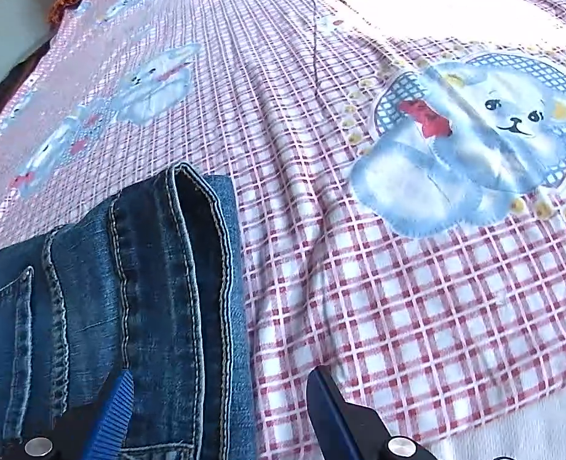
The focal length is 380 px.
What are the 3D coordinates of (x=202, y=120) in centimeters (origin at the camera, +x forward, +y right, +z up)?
(30.3, -6.4, 9.3)

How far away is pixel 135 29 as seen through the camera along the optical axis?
1.927 feet

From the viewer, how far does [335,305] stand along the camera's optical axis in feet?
0.568

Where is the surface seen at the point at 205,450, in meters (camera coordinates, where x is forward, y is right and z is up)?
(0.137, -0.030, -0.092)

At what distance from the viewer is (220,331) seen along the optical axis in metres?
0.164

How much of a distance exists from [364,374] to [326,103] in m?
0.183

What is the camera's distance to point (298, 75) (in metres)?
0.291

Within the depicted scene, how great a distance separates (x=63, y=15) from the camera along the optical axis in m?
1.099

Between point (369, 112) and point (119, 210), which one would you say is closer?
point (119, 210)

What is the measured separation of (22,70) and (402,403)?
173.7 centimetres

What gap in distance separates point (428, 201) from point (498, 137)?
0.216 ft

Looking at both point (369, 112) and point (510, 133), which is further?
point (369, 112)

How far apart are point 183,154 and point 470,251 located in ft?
0.696

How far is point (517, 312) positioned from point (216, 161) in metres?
0.208

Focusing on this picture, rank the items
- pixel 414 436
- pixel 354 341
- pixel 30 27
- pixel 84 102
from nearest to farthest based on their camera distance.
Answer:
pixel 414 436 → pixel 354 341 → pixel 84 102 → pixel 30 27

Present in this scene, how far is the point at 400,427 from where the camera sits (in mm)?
133

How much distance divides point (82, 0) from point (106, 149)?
3.998 feet

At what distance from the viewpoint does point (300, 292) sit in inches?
7.21

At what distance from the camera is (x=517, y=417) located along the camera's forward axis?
12.4 centimetres

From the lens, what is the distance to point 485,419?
0.414ft

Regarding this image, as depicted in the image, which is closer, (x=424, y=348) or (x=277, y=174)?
(x=424, y=348)

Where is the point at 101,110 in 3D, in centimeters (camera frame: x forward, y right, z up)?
(41.0, -21.4, 15.3)

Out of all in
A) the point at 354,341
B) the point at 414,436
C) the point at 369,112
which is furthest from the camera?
the point at 369,112
